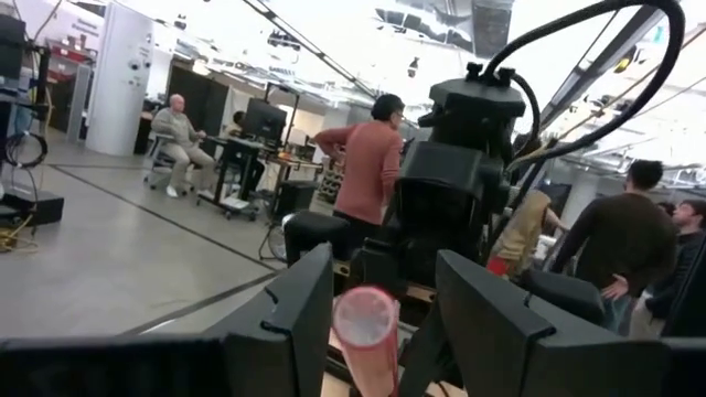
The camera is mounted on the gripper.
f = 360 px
> Distance of the marker at pixel [366, 330] from the lens?
9.7 cm.
> My fingers vs the marker at pixel [366, 330]: how far apart, left to right?
Left: 0.7 cm.
